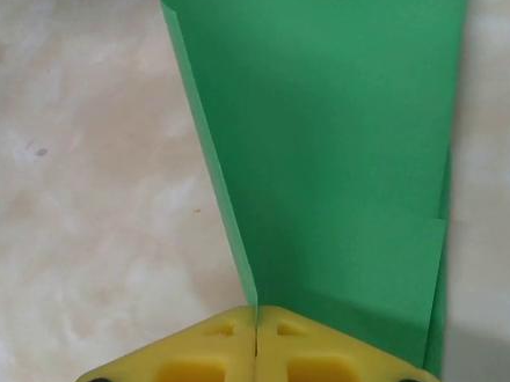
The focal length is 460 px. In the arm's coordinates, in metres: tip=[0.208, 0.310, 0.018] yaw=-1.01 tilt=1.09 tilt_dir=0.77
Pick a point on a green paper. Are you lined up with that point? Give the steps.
Green paper: at (317, 42)
Where the gripper would land if it went straight down: (276, 340)
Error right in the image ≈ 0.018 m
Error up in the image ≈ 0.081 m
Image right, in the arm's axes = (cos(yaw), sin(yaw)) = (cos(-1.01), sin(-1.01)) = (0.532, -0.847)
Image up, in the arm's axes = (-sin(yaw), cos(yaw)) = (0.847, 0.532)
Move = error right × image right + error up × image up = 0.018 × (0.532, -0.847) + 0.081 × (0.847, 0.532) = (0.078, 0.028) m
New position = tip + move = (0.208, 0.310) + (0.078, 0.028) = (0.286, 0.338) m
Length of the move = √(0.078² + 0.028²) = 0.083 m
Lined up (within 0.02 m)? 0.083 ≥ 0.02, so no
